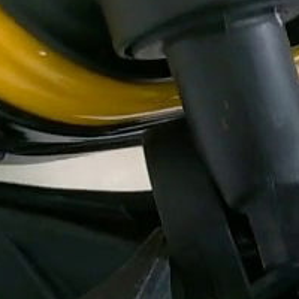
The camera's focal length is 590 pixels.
How far is the black caster bracket @ (255,145) from me, looking through this camera, in m? Number only.
0.123

Looking at this photo, is the spot at (172,163) farther from the camera than the spot at (123,289)? Return a boolean.
true

How far does the black caster bracket @ (255,145) sit from the spot at (256,41), in m? Number only.
0.022

